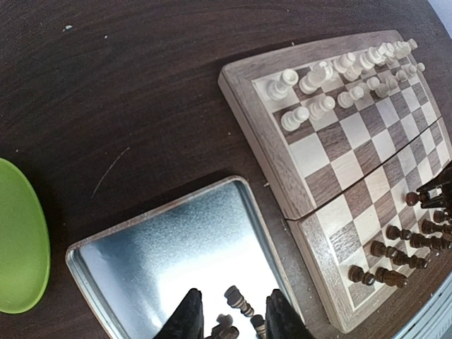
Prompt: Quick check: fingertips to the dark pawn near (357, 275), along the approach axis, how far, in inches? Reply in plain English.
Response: Depth-wise, along the approach, the dark pawn near (357, 275) lies in front of the fingers by 2.7 inches.

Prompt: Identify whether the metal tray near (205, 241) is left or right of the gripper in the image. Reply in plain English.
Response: To grasp the metal tray near (205, 241), the jaws have to slide left.

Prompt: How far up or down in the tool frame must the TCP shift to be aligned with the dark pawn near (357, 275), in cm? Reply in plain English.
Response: The up/down offset of the dark pawn near (357, 275) from the tool axis, in the gripper's own frame, is 7.3 centimetres down.

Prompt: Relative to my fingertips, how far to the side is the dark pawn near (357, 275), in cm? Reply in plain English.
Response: I need to move sideways to line up with the dark pawn near (357, 275), and the move is 11.3 centimetres to the right.

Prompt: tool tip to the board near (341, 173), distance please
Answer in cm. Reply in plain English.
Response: Distance from the claw tips to the board near (341, 173) is estimated at 15.4 centimetres.

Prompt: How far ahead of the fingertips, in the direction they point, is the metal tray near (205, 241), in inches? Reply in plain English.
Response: Ignoring sideways offset, the metal tray near (205, 241) is ahead of the fingertips along the tool axis by 3.6 inches.

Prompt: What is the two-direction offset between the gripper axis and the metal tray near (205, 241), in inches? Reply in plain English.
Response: The sideways and vertical offset from the gripper's axis to the metal tray near (205, 241) is 1.0 inches to the left and 1.7 inches down.

